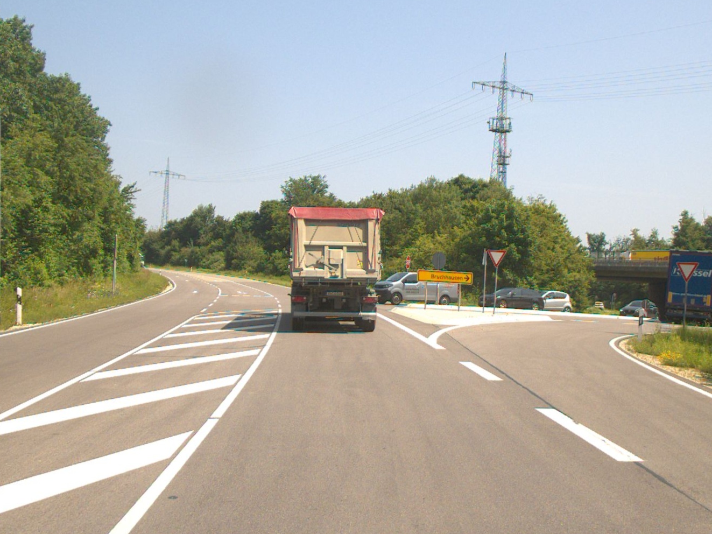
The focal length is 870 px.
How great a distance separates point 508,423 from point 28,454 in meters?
4.81

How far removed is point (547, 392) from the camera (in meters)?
12.1

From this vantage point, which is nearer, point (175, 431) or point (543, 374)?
point (175, 431)

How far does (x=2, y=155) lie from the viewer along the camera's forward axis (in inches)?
529

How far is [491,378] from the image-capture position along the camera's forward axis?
1360cm

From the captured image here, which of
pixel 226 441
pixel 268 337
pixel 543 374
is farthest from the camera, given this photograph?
pixel 268 337

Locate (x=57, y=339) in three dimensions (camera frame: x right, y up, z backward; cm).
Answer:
(-690, -161, -2013)

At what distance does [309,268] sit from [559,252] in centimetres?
5194

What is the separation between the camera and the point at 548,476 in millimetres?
6825

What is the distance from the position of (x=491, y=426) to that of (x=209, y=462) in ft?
10.7

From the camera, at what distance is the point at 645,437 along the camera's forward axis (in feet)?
28.2

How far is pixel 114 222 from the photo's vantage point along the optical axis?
66.6 metres

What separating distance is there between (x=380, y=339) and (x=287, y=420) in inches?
494

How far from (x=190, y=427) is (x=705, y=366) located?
1262 cm

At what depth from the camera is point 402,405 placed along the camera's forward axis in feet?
34.4

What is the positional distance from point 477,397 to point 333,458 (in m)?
4.38

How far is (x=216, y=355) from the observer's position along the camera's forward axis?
16.8 m

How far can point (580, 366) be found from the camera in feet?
53.2

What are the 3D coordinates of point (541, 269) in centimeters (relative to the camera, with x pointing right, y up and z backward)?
(1574, -26, -7346)

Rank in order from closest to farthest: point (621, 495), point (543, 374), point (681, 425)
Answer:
point (621, 495) < point (681, 425) < point (543, 374)

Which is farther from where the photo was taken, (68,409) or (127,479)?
(68,409)

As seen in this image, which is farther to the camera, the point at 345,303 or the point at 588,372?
the point at 345,303

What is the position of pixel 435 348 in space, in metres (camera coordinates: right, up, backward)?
(1.78, -1.75, -19.52)
